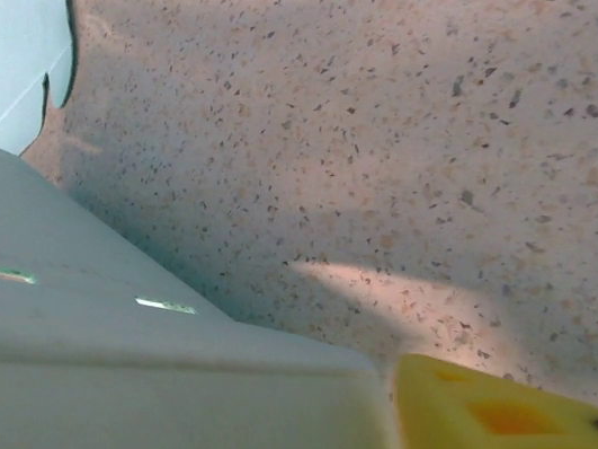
Relative to the camera, the spot at (187, 271) sits at a depth of 8 inches.
Relative to the camera, the spot at (35, 141) sits at a depth of 12 inches.
The spot at (78, 160) is at a depth of 10 inches.
Of the spot at (287, 258) and the spot at (214, 166), the lower depth value goes to the spot at (287, 258).
